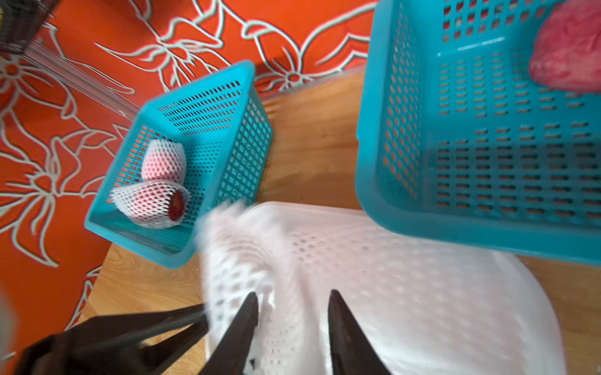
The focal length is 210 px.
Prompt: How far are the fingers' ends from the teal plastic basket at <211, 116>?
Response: About 394 mm.

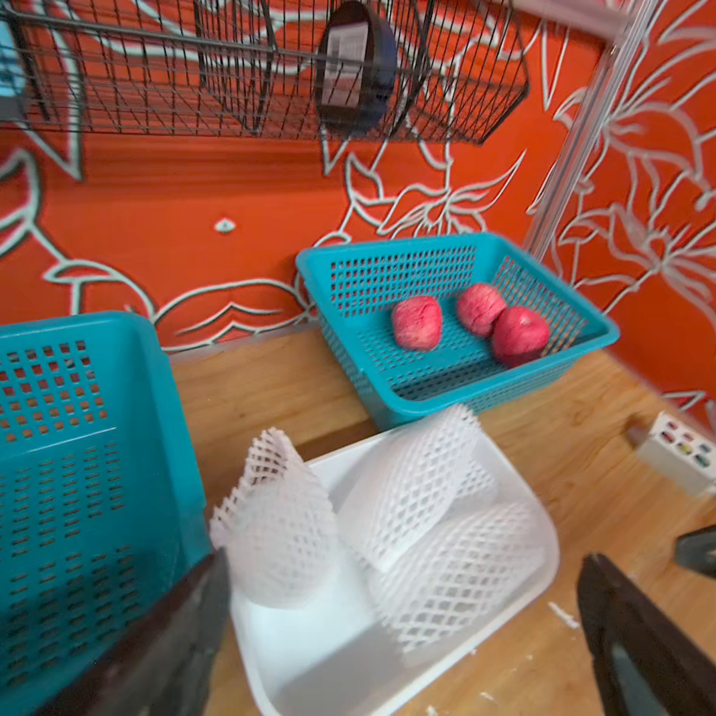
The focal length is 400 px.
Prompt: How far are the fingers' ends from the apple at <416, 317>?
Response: About 431 mm.

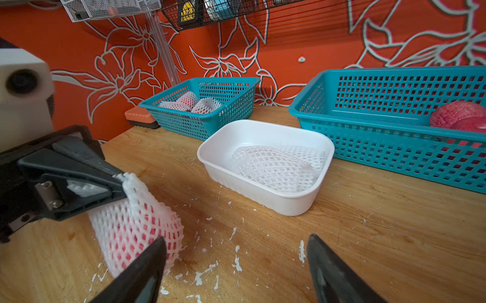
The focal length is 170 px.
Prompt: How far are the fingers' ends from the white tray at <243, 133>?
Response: About 363 mm.

